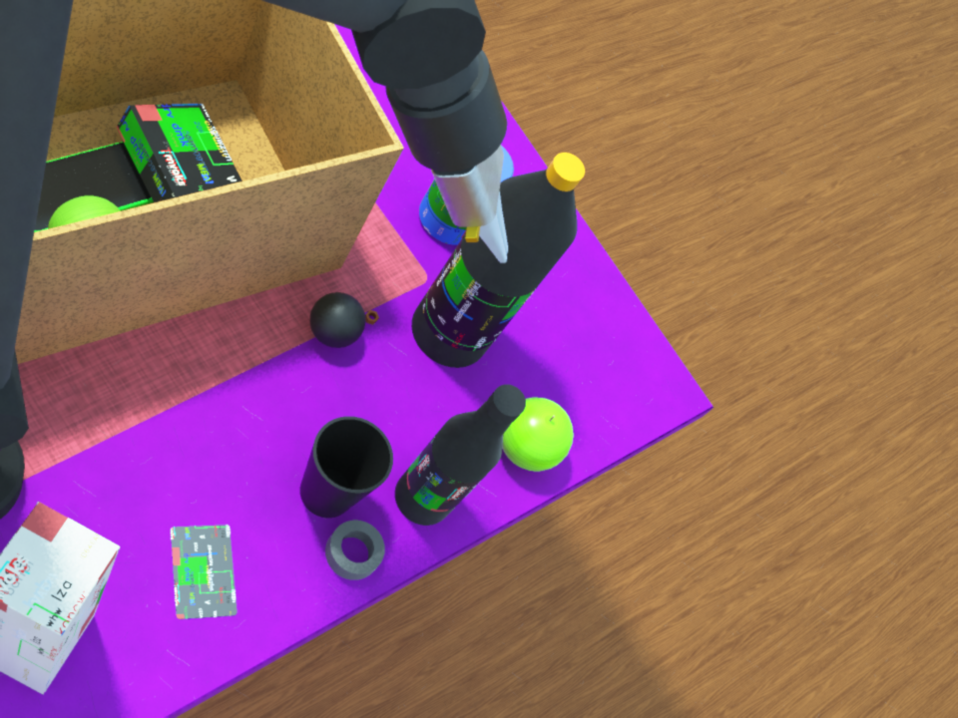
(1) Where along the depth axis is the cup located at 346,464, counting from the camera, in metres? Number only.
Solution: 1.23
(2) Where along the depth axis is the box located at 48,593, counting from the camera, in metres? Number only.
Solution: 0.91
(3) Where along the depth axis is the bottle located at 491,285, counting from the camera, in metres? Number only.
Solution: 1.21
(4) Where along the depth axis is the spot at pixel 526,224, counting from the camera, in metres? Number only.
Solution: 1.14
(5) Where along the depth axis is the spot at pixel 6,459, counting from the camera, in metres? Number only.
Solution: 1.10
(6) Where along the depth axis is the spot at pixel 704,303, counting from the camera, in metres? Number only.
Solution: 2.48
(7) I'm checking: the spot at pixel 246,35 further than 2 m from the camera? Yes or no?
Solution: No
